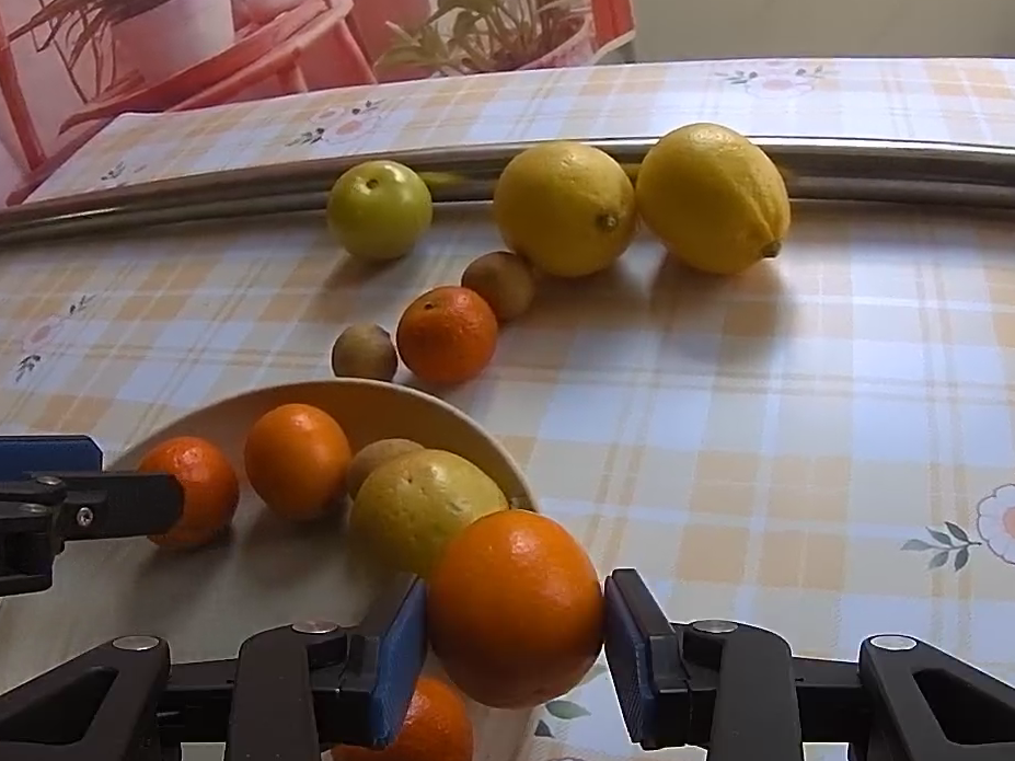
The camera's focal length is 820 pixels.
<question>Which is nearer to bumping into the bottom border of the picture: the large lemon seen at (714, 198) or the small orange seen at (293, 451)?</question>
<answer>the small orange</answer>
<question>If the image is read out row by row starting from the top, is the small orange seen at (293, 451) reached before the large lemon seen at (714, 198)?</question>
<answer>no</answer>
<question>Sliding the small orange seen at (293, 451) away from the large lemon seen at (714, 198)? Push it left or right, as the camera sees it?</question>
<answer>left</answer>
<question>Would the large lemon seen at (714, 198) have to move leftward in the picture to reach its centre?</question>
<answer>yes</answer>
